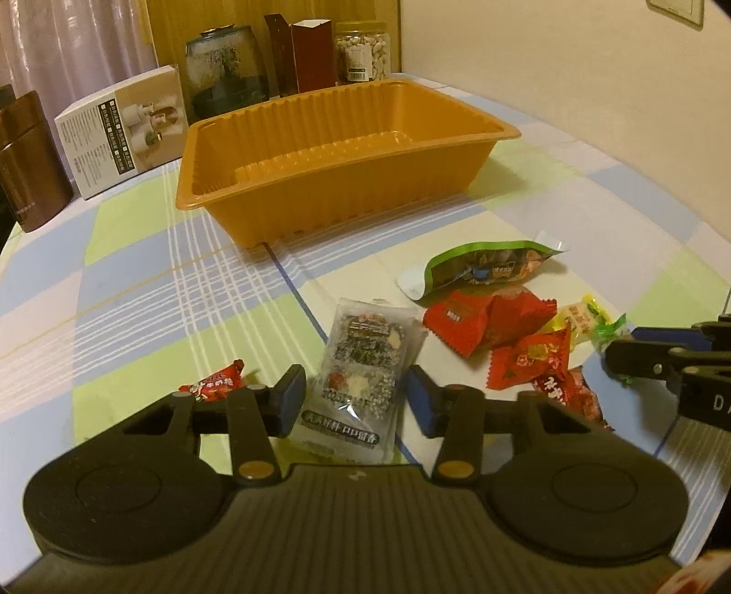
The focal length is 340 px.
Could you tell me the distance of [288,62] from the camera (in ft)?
1.469

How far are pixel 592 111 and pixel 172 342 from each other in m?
0.563

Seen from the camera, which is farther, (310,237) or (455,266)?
(310,237)

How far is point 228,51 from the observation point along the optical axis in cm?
36.9

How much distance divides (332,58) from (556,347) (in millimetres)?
515

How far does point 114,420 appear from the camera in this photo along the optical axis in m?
0.153

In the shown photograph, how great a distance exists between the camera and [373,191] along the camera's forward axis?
24.7cm

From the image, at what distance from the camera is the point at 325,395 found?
0.479ft

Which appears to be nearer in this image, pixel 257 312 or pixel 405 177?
pixel 257 312

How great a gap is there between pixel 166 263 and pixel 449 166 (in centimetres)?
24.1

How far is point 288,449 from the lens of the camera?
146 millimetres

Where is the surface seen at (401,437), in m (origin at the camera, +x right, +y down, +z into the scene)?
(0.021, 0.070, 0.150)

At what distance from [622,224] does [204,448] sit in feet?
1.242

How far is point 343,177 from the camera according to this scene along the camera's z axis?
0.222 m

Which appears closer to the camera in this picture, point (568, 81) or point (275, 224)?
point (275, 224)

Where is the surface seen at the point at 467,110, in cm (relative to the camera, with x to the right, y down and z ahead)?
(10.5, -16.9, 28.1)

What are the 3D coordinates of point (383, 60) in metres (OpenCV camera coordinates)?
(0.047, -0.404, 0.506)

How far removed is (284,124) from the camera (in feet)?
1.138

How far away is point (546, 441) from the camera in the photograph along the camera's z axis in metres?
0.064

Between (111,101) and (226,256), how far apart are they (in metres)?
0.306

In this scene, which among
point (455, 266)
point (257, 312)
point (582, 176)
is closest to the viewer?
point (455, 266)

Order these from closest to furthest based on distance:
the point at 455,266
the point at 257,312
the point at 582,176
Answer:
the point at 455,266
the point at 257,312
the point at 582,176

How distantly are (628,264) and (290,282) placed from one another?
0.269 m
